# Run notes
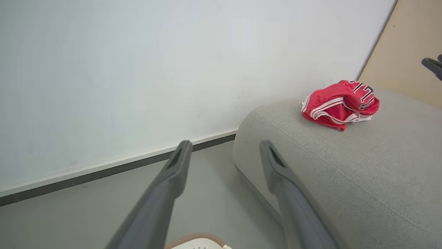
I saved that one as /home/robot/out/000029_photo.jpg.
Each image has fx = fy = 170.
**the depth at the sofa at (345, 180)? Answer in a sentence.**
Its depth is about 35.9 centimeters.

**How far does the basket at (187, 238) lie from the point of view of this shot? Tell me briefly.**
Maybe 38.1 centimeters.

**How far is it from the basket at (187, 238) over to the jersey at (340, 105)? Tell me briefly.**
roughly 49.9 centimeters

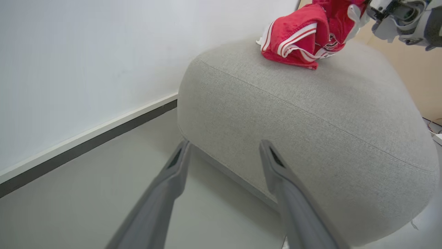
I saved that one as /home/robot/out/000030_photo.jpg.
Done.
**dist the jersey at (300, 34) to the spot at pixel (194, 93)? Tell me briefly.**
About 24.5 centimeters.

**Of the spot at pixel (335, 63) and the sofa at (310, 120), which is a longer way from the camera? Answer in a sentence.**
The more distant is the spot at pixel (335, 63).

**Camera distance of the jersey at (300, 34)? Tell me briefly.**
Approximately 31.0 centimeters.

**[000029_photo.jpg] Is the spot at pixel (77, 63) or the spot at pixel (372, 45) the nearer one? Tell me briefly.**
The spot at pixel (77, 63).

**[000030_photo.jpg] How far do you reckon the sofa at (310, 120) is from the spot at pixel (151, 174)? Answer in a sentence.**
It's about 44.8 centimeters.

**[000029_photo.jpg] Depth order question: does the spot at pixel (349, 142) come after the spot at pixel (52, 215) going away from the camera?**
No

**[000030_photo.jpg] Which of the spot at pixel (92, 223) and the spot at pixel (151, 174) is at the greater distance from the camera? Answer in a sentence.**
That's the spot at pixel (151, 174).

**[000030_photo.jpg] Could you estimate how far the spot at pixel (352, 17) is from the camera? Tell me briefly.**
32.8 centimeters.

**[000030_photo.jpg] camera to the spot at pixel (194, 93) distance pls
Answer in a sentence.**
It's roughly 39.4 centimeters from the lens.

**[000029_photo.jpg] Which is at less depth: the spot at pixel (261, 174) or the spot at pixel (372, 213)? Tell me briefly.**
The spot at pixel (372, 213).

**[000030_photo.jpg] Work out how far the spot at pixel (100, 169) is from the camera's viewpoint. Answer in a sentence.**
It's 48.2 centimeters away.

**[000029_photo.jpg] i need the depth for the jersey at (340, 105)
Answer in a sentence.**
That's 43.0 centimeters.

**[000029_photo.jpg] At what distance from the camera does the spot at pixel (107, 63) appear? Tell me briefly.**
Estimated at 47.5 centimeters.

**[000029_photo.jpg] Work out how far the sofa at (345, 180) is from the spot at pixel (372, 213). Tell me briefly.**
Around 7.4 centimeters, point to point.

